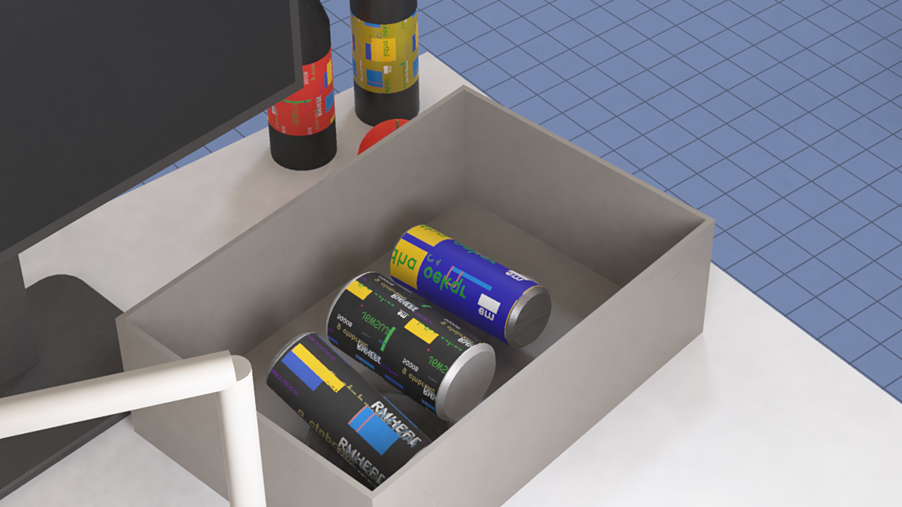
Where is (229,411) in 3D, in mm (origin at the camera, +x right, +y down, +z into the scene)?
(-127, 90, 1112)

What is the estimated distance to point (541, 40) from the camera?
9.543ft

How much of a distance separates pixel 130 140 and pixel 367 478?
31.7cm

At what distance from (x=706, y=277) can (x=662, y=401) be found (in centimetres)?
10.4

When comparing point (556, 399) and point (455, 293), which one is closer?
point (556, 399)

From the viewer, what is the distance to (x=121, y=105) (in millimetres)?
1457

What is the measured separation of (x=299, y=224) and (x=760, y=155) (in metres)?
1.297

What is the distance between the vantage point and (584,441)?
1.487 meters

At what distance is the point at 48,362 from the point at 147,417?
0.397 ft

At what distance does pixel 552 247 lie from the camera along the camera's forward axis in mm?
1649

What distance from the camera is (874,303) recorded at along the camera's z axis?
8.128ft

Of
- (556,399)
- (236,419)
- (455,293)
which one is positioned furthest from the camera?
(455,293)

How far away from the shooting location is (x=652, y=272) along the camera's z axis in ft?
4.773

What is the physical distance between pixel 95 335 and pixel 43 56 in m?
0.278

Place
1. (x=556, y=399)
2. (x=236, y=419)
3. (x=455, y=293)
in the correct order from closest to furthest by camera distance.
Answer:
(x=236, y=419) → (x=556, y=399) → (x=455, y=293)

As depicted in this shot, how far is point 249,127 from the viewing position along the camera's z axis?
108.49 inches

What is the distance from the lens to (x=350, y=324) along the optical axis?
4.818 feet

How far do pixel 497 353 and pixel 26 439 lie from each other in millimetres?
373

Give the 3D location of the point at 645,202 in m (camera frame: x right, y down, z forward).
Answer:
(0.153, -0.040, 1.535)

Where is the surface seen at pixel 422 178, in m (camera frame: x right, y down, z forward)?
(-0.024, -0.063, 1.635)

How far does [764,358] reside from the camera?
61.12 inches

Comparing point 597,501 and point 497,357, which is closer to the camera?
point 597,501
